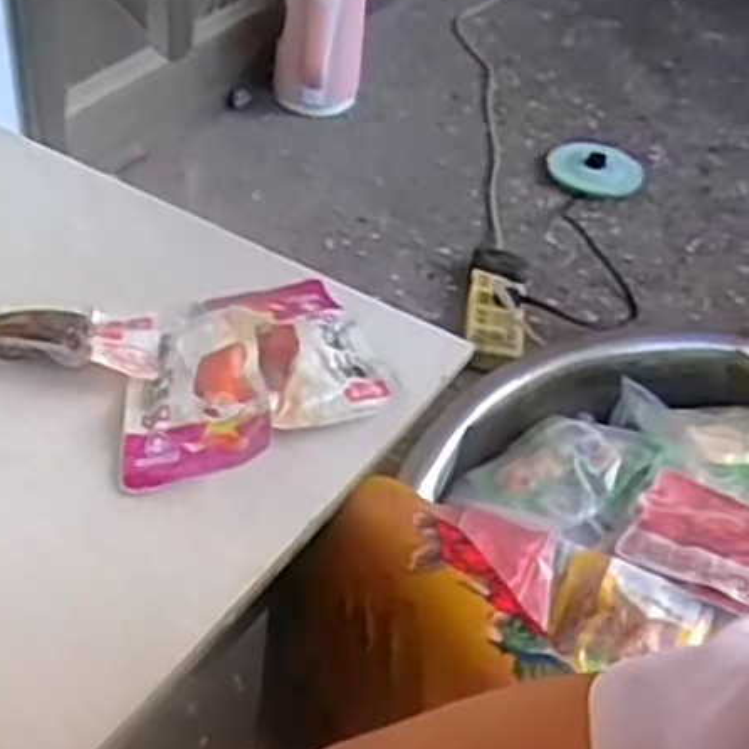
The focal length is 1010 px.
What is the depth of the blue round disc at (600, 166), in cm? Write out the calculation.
Endpoints: (544, 161), (644, 180)
Real size ~ 16.5 cm
Size in pixels = sqrt((644 - 544)**2 + (180 - 161)**2) = 102 px
Depth = focal length * real size / size in pixels = 1010 * 16.5 / 102 = 163.4 cm
